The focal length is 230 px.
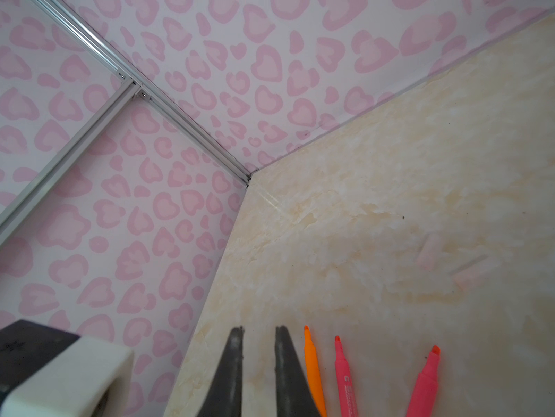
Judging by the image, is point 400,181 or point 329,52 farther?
point 329,52

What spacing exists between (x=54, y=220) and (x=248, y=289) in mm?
417

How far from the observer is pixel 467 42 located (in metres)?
0.40

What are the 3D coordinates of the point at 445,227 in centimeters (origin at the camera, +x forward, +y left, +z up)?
(27.8, -18.5, -2.0)

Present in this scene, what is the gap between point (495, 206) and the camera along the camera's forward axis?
0.847 feet

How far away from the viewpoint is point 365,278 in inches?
12.17

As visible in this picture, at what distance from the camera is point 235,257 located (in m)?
0.54

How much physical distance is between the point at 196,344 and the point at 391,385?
0.38m

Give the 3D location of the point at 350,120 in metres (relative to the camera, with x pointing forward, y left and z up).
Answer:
(0.525, -0.156, 0.179)

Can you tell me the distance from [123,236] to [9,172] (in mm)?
229

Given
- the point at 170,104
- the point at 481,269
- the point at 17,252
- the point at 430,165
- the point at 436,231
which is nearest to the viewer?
the point at 481,269

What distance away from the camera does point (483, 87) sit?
1.126 feet

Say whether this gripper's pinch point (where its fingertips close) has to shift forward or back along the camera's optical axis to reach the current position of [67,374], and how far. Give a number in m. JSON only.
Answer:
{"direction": "back", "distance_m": 0.029}

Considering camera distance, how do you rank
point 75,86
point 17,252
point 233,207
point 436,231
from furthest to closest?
point 233,207 > point 75,86 > point 17,252 > point 436,231

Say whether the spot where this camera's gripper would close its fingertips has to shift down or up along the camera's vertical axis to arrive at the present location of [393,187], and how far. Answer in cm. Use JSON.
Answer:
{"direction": "up", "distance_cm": 7.9}

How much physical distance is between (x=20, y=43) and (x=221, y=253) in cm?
63.4

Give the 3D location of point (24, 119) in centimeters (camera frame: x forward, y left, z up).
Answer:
(42.6, 51.5, 17.0)

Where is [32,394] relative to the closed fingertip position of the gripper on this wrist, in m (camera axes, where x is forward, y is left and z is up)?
(-0.038, 0.055, 0.005)

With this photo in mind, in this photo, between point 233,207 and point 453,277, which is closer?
point 453,277

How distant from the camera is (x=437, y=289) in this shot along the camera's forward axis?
0.25 metres

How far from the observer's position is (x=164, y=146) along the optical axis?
629 mm

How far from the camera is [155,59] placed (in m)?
0.55

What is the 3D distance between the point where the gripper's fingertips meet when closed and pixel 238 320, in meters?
0.36

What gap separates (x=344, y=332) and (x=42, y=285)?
54.1 centimetres

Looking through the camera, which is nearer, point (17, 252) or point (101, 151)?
point (17, 252)

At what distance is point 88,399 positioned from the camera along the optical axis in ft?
0.20

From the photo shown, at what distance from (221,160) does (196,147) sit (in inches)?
3.32
